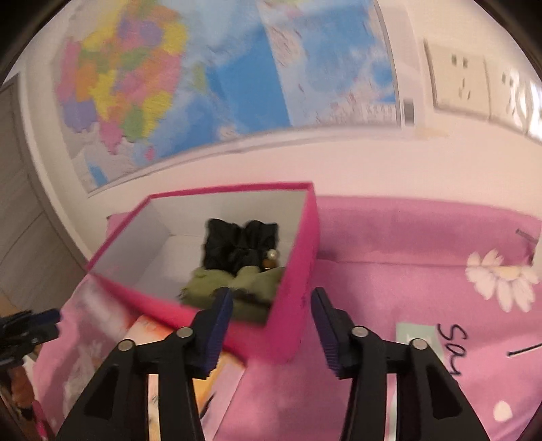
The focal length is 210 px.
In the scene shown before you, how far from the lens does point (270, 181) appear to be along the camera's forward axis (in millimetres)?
291

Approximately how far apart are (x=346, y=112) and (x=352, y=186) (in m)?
0.097

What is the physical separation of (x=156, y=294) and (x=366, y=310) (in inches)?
10.78

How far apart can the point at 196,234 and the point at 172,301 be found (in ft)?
0.446

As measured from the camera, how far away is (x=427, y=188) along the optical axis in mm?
211

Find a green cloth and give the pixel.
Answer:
(233, 289)

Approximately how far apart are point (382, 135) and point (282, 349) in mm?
241

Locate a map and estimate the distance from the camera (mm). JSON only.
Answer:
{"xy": [204, 85], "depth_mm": 213}

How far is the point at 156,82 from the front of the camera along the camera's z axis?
0.217 metres

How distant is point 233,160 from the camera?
28.5 cm

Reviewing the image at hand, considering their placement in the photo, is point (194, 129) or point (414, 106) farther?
point (194, 129)

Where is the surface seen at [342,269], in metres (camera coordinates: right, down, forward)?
(0.083, 0.038, 0.238)

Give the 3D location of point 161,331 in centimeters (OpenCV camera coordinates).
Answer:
(-10.9, 9.1, 16.9)

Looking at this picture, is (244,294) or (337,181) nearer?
(244,294)

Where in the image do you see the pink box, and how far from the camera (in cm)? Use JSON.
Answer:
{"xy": [291, 325], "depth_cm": 15.6}

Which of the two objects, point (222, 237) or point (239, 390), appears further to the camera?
point (222, 237)

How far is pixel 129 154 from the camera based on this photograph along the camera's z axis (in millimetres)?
337

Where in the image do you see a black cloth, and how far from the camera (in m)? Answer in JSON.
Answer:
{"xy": [240, 243], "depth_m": 0.265}

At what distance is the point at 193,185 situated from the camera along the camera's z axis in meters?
0.342

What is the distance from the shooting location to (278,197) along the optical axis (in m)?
0.249

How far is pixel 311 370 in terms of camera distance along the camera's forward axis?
16.2cm
